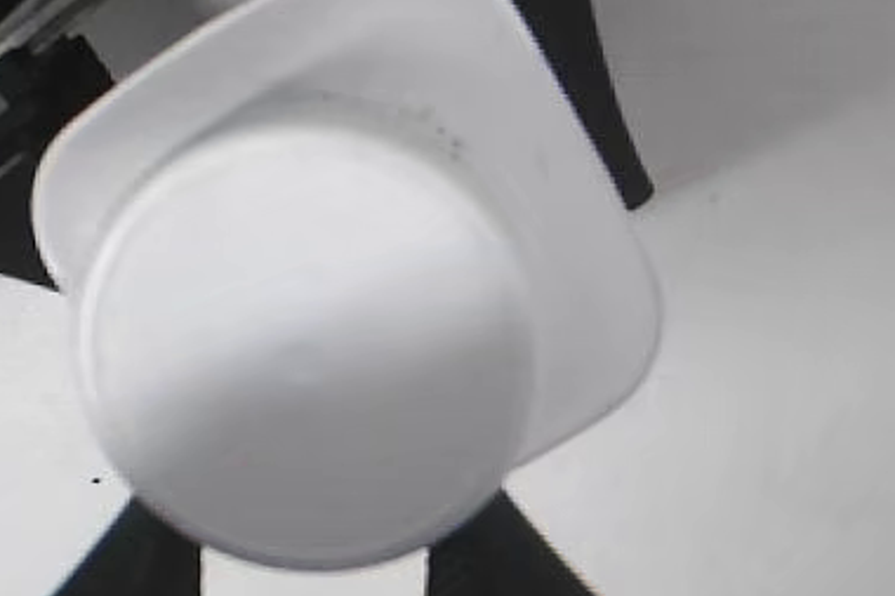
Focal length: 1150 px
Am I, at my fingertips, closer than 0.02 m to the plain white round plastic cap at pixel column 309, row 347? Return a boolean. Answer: False
